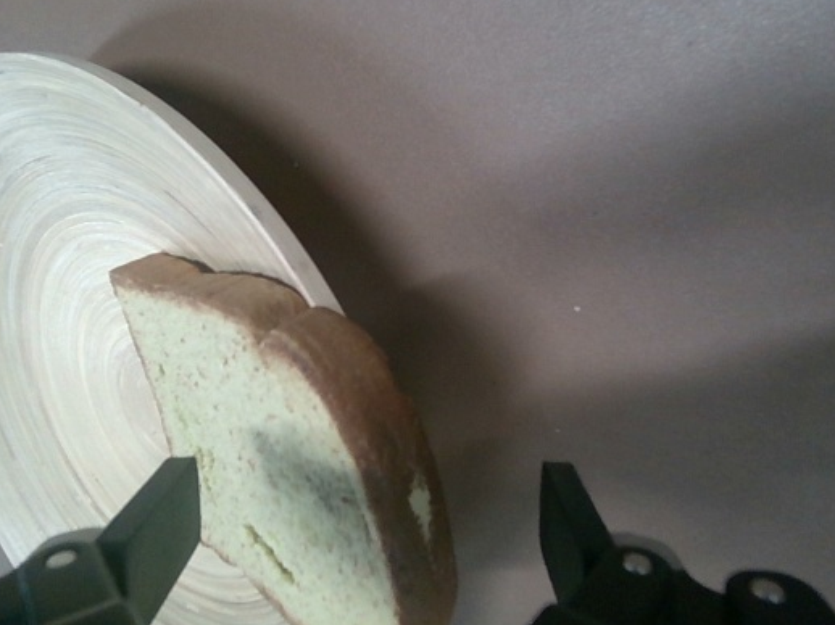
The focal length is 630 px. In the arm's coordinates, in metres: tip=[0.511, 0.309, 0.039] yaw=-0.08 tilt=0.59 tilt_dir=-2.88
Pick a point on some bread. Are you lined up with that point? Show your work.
Bread: pixel (321, 490)
Spot straight below the gripper: (375, 482)
Offset right in the picture ≈ -0.004 m
Offset up in the picture ≈ 0.008 m
Picture right, in the arm's axes = (cos(yaw), sin(yaw)) = (cos(-0.08), sin(-0.08)) = (0.997, -0.080)
Picture up, in the arm's axes = (-sin(yaw), cos(yaw)) = (0.080, 0.997)
Move = offset right × picture right + offset up × picture up = -0.004 × (0.997, -0.080) + 0.008 × (0.080, 0.997) = (-0.003, 0.008) m
New position = tip + move = (0.511, 0.309) + (-0.003, 0.008) = (0.508, 0.317) m
Distance to move = √((-0.003)² + 0.008²) = 0.009 m
Lined up (within 0.02 m)? 0.009 < 0.02, so yes
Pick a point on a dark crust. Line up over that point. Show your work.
Dark crust: pixel (318, 340)
Spot straight below the gripper: (375, 482)
Offset right in the picture ≈ -0.007 m
Offset up in the picture ≈ 0.045 m
Picture right, in the arm's axes = (cos(yaw), sin(yaw)) = (cos(-0.08), sin(-0.08)) = (0.997, -0.080)
Picture up, in the arm's axes = (-sin(yaw), cos(yaw)) = (0.080, 0.997)
Move = offset right × picture right + offset up × picture up = -0.007 × (0.997, -0.080) + 0.045 × (0.080, 0.997) = (-0.003, 0.045) m
New position = tip + move = (0.511, 0.309) + (-0.003, 0.045) = (0.508, 0.354) m
Distance to move = √((-0.003)² + 0.045²) = 0.045 m
Lined up before moving (within 0.02 m)? 0.045 ≥ 0.02, so no
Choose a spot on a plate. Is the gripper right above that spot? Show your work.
Plate: pixel (49, 173)
Spot straight below the gripper: (375, 482)
Offset right in the picture ≈ -0.167 m
Offset up in the picture ≈ 0.066 m
Picture right, in the arm's axes = (cos(yaw), sin(yaw)) = (cos(-0.08), sin(-0.08)) = (0.997, -0.080)
Picture up, in the arm's axes = (-sin(yaw), cos(yaw)) = (0.080, 0.997)
Move = offset right × picture right + offset up × picture up = -0.167 × (0.997, -0.080) + 0.066 × (0.080, 0.997) = (-0.161, 0.079) m
New position = tip + move = (0.511, 0.309) + (-0.161, 0.079) = (0.350, 0.388) m
Distance to move = √((-0.161)² + 0.079²) = 0.179 m
Lined up (within 0.02 m)? 0.179 ≥ 0.02, so no
